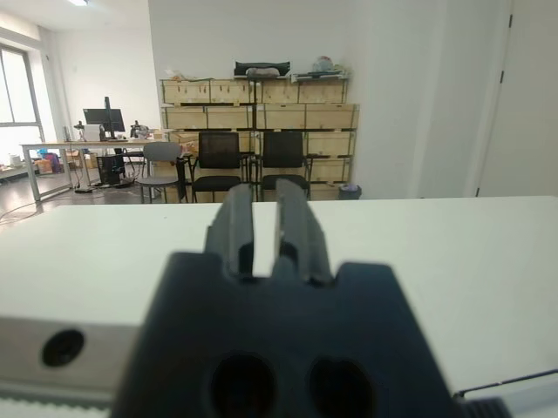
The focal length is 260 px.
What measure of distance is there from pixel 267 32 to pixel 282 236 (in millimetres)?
3124

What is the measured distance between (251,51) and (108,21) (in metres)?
2.789

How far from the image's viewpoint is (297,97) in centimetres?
271.3

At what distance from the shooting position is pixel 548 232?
1.553 ft

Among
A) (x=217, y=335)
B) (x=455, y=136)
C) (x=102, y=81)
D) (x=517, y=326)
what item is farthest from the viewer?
(x=102, y=81)

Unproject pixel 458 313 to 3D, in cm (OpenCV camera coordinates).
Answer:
(21.2, 11.3, 27.9)

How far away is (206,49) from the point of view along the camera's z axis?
2.664 m

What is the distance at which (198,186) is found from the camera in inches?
91.25

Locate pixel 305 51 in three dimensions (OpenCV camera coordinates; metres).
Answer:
(0.439, -1.664, 2.692)

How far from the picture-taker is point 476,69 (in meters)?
2.067

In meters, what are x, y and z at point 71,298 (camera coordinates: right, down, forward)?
(-0.229, 0.105, 0.305)

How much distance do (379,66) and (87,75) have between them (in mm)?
4512

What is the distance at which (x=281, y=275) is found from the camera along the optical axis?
66mm

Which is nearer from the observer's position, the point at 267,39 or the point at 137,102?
the point at 267,39

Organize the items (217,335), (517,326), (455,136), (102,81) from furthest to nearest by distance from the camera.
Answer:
1. (102,81)
2. (455,136)
3. (517,326)
4. (217,335)

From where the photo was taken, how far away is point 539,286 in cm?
31.7

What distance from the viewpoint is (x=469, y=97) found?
2.136m

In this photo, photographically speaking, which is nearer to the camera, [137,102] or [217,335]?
[217,335]

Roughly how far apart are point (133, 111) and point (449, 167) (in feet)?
14.734

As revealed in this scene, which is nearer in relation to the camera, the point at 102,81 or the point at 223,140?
the point at 223,140

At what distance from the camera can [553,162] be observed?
154.9 centimetres

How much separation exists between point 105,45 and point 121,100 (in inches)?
33.13

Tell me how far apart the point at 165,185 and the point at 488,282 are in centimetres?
224.7
